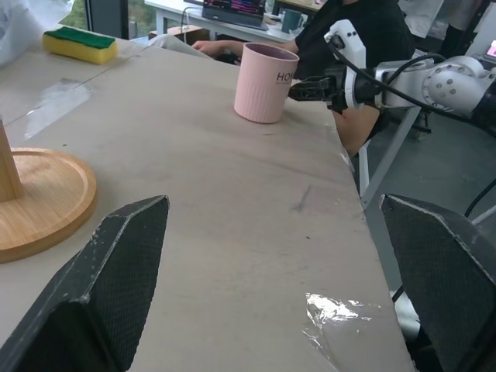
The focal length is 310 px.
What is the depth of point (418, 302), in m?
0.078
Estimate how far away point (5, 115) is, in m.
0.324
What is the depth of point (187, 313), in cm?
18.5
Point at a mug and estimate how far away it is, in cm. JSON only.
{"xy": [265, 84], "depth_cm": 39.8}
